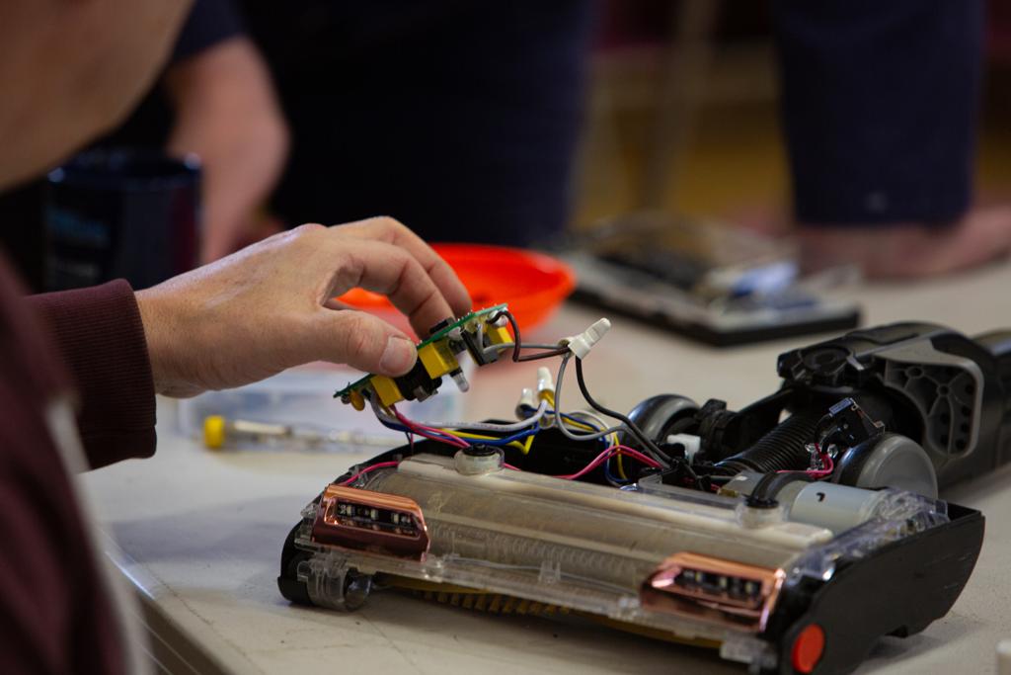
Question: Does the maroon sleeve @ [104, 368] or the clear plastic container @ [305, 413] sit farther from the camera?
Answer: the clear plastic container

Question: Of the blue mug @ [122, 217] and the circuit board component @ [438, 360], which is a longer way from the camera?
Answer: the blue mug

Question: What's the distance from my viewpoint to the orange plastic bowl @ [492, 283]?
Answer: ~152 cm

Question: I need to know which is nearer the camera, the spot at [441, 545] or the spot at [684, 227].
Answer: the spot at [441, 545]

